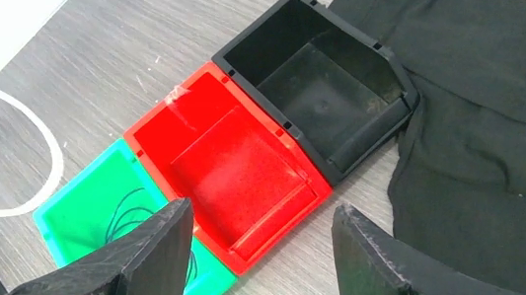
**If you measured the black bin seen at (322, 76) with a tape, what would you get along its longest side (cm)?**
Around 18.3 centimetres.

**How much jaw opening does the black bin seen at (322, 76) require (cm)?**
Around 11.7 centimetres.

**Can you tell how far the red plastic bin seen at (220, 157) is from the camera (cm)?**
Around 48.4 centimetres.

